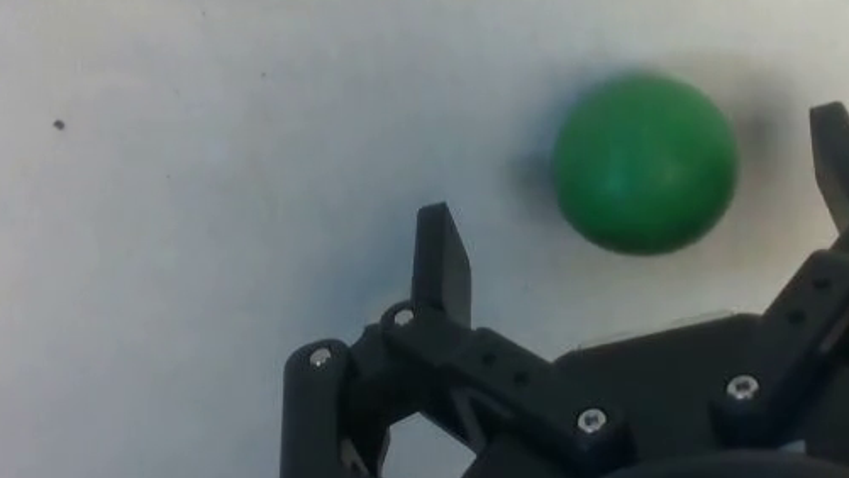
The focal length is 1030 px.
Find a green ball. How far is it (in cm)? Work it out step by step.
Location: (644, 158)
Edge pixels: (553, 164), (736, 164)
Apparent size = 736 - 553 = 183 px
Real size: about 4.2 cm
Distance from the camera = focal length * real size / apparent size = 1030 * 4.2 / 183 = 23.6 cm
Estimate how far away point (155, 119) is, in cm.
26.7
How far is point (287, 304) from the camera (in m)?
0.305
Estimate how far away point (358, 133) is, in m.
0.268
